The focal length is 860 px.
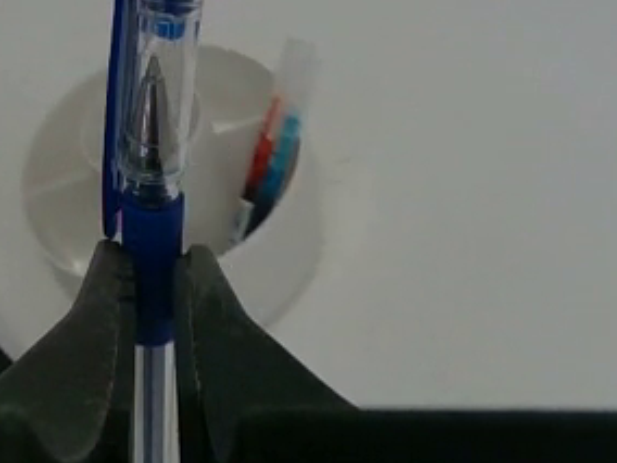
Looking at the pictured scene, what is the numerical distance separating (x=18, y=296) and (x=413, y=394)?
23.1 centimetres

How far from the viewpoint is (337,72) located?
55.0 cm

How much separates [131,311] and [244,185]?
31.5 cm

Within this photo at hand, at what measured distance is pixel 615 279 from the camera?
1.483ft

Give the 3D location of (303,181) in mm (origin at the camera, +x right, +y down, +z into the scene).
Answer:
(-3, -24, 412)

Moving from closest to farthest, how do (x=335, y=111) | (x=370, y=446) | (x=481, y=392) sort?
(x=370, y=446) → (x=481, y=392) → (x=335, y=111)

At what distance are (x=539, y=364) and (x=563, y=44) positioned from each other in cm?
20.7

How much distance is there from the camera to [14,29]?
2.045ft

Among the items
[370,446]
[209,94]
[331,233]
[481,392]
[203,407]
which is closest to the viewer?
[370,446]

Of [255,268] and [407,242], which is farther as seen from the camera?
[407,242]

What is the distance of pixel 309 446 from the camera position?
1.40 inches

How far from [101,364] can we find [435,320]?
14.64 inches

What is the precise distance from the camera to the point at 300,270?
0.448 metres

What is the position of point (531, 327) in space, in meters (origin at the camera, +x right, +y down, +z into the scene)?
(0.106, 0.045, 0.444)

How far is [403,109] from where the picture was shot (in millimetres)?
526

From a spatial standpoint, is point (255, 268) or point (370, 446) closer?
point (370, 446)

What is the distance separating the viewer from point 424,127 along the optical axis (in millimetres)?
517

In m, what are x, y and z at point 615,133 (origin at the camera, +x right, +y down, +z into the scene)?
(0.167, -0.055, 0.497)

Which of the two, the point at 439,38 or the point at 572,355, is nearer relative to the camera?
the point at 572,355

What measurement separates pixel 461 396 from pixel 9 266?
0.881ft

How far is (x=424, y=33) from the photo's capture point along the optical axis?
55.6 centimetres

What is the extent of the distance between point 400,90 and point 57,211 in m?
0.226

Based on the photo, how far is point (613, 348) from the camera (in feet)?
1.424
